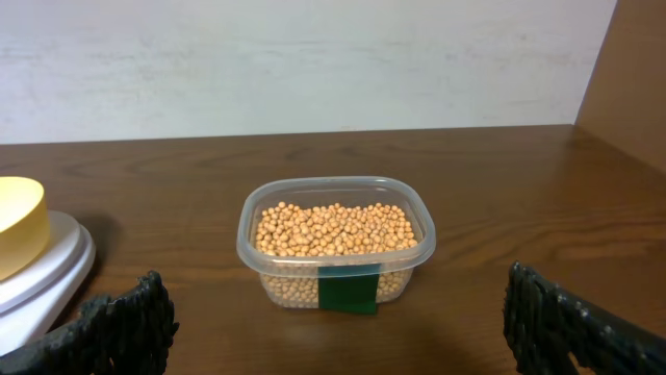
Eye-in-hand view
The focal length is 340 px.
left or right from the jaws to the white scale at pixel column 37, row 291 = Left.
the yellow scoop left/right of gripper = Left.
camera-to-white scale distance = 26.9 centimeters.
the yellow scoop depth along approach from the gripper tips = 15.5 centimeters.
